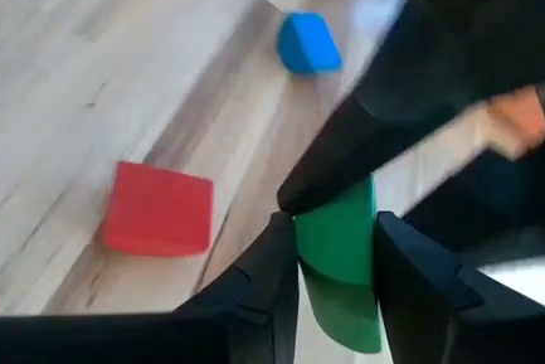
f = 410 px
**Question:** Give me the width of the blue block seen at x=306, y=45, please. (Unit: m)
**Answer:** Maybe 0.035 m.

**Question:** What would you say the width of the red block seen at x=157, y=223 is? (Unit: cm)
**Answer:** I'd say 3.7 cm.

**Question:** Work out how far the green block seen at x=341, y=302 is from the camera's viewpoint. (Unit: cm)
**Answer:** I'd say 10.0 cm.

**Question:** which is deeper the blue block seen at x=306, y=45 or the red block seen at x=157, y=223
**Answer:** The blue block, by depth.

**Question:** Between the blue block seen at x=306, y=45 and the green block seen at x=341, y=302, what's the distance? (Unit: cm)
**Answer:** Around 17.6 cm, point to point.

